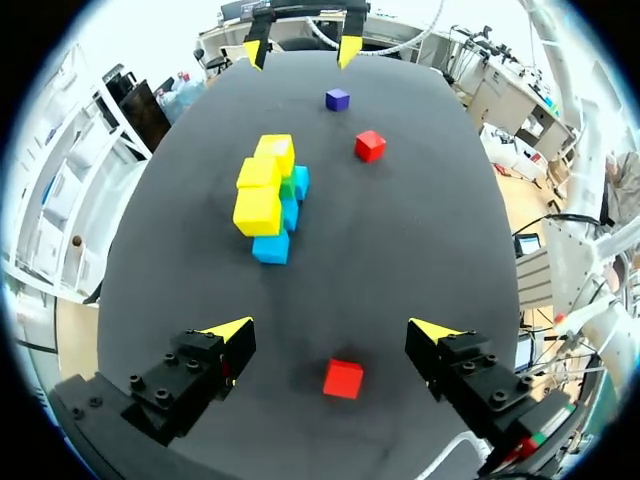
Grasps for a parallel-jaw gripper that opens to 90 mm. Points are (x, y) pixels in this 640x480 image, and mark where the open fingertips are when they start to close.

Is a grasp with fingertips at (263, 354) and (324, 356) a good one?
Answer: No

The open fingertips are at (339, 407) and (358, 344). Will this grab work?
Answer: Yes

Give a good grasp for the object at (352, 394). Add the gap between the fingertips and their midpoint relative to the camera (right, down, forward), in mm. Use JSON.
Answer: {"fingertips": [[315, 370], [366, 380]], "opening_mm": 54, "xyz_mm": [11, 132, 182]}

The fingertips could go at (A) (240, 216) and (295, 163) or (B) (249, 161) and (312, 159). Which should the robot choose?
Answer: B

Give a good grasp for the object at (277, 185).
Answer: [[237, 174], [310, 188]]

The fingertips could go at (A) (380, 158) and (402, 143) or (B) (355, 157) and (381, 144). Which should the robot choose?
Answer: B

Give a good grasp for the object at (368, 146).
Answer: [[345, 153], [389, 150]]

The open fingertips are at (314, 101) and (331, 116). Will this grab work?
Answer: No

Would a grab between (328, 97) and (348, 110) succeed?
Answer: Yes

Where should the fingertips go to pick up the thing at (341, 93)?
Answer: [[322, 96], [355, 112]]

